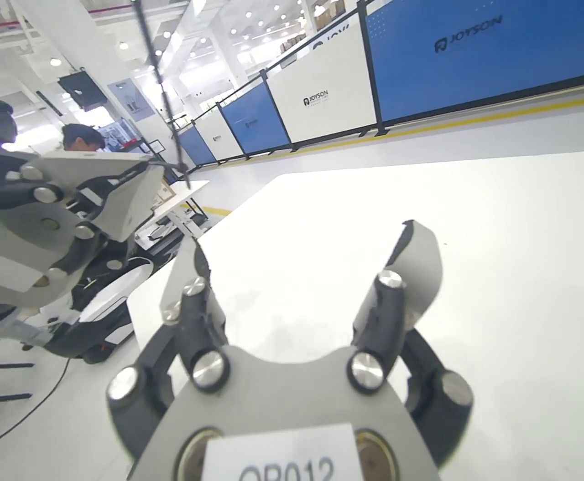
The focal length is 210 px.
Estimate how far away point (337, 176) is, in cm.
54.1
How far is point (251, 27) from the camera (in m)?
4.477
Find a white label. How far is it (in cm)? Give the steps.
Pixel: (277, 451)
Opposite edges: (205, 452), (357, 452)
Span in the image = 357 - 205 = 152 px
Real span: about 3.3 cm
Distance from the camera = focal length * real span / span in the image = 210 * 3.3 / 152 = 4.6 cm
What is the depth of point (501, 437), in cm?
14.0
